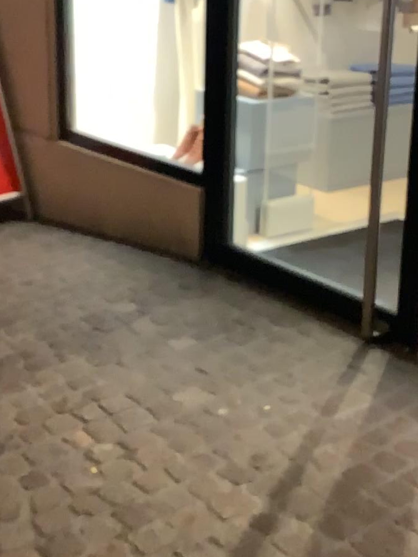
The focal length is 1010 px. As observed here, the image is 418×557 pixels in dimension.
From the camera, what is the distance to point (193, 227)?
14.0 ft

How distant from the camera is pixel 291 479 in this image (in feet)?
8.81

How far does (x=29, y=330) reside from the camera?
3.70 metres

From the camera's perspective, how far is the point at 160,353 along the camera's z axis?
137 inches

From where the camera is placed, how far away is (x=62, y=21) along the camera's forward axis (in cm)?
477

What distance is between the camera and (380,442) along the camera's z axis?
285 centimetres

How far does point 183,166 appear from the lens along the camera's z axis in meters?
4.37

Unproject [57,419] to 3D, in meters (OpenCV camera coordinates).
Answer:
(-0.45, 0.42, 3.04)

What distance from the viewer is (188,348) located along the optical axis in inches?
138

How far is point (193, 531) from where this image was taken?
2.47 m
